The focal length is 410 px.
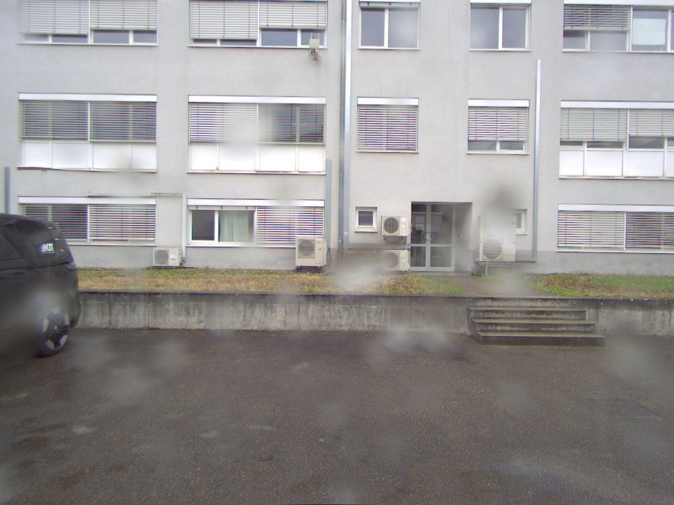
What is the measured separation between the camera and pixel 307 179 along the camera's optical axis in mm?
12850

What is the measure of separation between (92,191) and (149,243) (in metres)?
2.29

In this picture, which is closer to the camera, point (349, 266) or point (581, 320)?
point (581, 320)

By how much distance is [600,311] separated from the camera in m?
7.62

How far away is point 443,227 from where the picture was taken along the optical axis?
16.0 metres

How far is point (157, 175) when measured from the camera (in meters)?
12.7

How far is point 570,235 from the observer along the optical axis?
13.2 meters

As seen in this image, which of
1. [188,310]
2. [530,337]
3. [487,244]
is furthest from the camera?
[487,244]

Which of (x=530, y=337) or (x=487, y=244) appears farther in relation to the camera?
(x=487, y=244)

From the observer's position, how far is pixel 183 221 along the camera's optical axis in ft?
41.8

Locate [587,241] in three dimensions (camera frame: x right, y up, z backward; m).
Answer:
(7.85, 0.32, -13.21)

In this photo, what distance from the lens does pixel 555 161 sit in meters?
13.2

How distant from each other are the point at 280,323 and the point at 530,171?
9.71 meters

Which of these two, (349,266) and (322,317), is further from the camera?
(349,266)

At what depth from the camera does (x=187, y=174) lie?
12.7m

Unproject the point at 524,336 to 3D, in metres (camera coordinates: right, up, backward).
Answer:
(3.04, -1.32, -6.80)

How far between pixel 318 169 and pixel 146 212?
5.49 meters

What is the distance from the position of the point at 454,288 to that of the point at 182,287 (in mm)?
5119

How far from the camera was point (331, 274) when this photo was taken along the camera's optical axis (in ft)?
37.5

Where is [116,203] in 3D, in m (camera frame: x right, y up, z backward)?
(-6.89, 1.48, -12.77)

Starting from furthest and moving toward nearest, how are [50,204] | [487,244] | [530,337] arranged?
[50,204] > [487,244] > [530,337]

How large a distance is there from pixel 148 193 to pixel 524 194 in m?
11.7

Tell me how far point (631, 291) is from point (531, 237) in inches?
203
